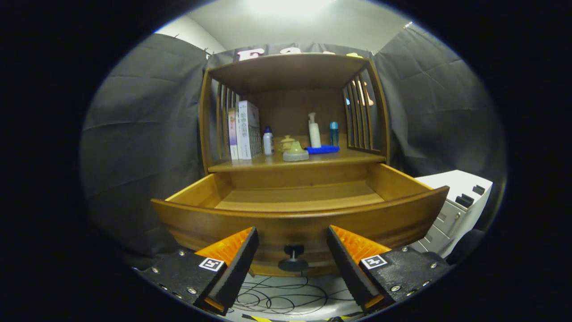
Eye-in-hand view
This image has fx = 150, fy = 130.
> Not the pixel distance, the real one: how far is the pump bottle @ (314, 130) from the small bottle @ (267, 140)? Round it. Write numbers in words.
Twenty-one centimetres
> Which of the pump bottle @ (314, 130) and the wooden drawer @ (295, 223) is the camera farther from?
The pump bottle
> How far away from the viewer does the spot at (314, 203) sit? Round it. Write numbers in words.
Thirty-eight centimetres
